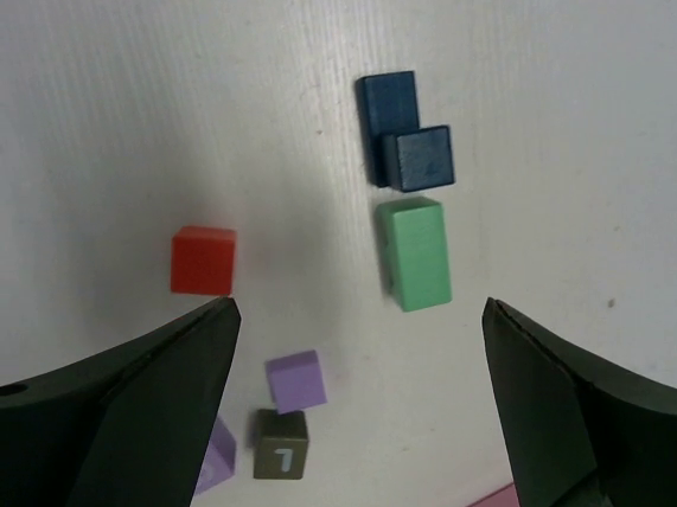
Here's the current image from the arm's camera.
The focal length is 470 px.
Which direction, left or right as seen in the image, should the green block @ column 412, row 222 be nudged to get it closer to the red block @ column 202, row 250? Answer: left
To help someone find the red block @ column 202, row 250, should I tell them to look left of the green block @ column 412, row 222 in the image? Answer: yes
